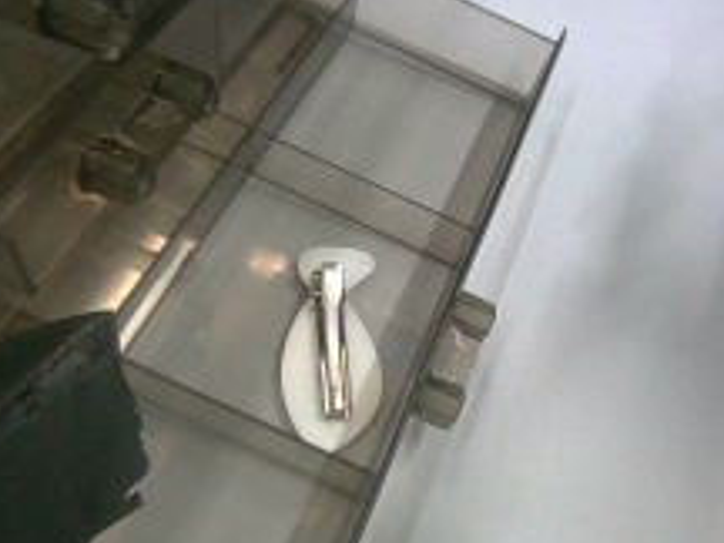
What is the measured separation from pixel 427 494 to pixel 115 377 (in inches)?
4.00

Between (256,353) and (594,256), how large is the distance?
0.104m

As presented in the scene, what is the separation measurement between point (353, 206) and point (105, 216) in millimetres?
77

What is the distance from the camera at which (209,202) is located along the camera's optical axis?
200mm

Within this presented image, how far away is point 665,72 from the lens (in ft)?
0.874

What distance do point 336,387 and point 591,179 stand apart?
112mm

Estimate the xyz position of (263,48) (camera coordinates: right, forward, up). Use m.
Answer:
(-0.026, 0.204, 0.060)

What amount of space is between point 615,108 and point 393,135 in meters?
0.083

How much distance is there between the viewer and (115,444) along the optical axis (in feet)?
0.280

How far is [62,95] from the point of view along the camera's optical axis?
0.126 metres

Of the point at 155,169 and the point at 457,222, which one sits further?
the point at 457,222

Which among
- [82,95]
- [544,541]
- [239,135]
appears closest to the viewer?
[82,95]

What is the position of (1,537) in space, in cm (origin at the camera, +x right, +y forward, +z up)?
(-3.2, 6.6, -2.4)

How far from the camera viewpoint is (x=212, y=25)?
0.166 meters

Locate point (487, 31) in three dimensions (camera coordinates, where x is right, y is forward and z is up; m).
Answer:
(0.040, 0.230, 0.075)

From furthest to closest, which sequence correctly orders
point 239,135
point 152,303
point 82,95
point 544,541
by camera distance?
1. point 239,135
2. point 152,303
3. point 544,541
4. point 82,95

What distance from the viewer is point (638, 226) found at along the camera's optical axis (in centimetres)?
22.4

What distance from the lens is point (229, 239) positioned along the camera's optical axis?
200 millimetres

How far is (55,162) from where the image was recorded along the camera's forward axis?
13.1 centimetres

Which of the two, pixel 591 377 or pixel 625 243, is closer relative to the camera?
pixel 591 377

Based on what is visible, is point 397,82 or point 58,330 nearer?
point 58,330

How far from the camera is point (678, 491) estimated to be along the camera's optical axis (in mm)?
177

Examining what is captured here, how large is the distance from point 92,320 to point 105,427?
0.040ft
